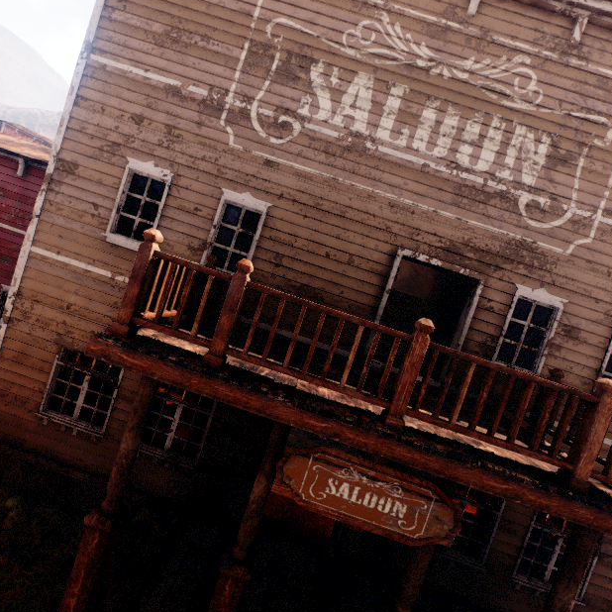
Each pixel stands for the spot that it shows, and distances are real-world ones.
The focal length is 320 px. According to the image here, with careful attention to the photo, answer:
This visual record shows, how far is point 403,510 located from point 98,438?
6.24 metres

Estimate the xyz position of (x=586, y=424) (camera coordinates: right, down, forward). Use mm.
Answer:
(2773, 1169, 3159)

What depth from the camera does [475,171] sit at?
20.3ft

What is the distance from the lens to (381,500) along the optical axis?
120 inches

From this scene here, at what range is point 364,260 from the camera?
625cm

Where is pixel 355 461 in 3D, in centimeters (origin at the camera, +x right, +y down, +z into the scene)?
(47, 149, 302)

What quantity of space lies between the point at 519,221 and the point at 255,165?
524 centimetres

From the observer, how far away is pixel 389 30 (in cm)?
614

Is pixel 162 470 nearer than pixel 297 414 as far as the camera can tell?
No

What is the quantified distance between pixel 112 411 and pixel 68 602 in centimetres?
329

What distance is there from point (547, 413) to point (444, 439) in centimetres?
100

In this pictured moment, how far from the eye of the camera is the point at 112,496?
12.0 feet

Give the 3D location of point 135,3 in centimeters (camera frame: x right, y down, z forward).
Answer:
(-337, -598, 624)

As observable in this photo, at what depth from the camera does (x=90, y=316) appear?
6388mm

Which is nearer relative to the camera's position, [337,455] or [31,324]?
[337,455]

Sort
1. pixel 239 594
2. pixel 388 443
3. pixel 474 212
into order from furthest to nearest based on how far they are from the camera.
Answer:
pixel 474 212, pixel 239 594, pixel 388 443

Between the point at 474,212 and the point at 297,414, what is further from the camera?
the point at 474,212

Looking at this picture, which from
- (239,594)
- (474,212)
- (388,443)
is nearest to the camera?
(388,443)

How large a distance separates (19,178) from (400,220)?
1098 cm

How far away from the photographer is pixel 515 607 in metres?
6.32

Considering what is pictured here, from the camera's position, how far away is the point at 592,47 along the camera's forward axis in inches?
239

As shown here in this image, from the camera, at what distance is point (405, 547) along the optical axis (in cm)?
634

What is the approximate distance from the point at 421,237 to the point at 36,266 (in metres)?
7.75
